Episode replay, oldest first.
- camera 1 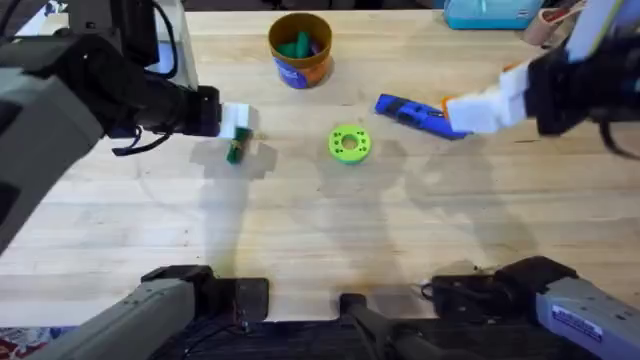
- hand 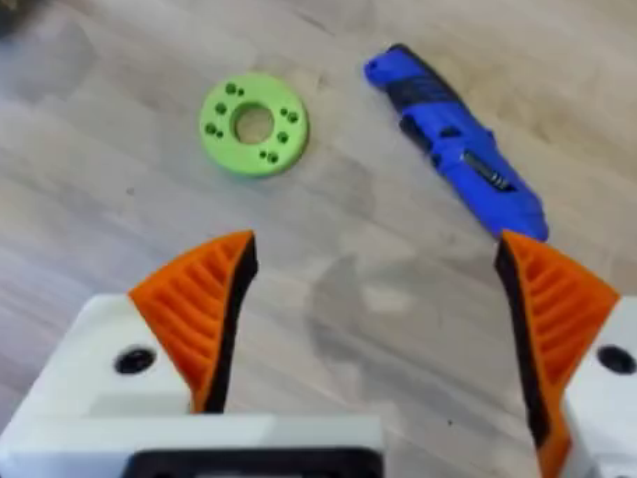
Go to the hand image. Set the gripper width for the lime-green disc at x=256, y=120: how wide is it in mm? 91
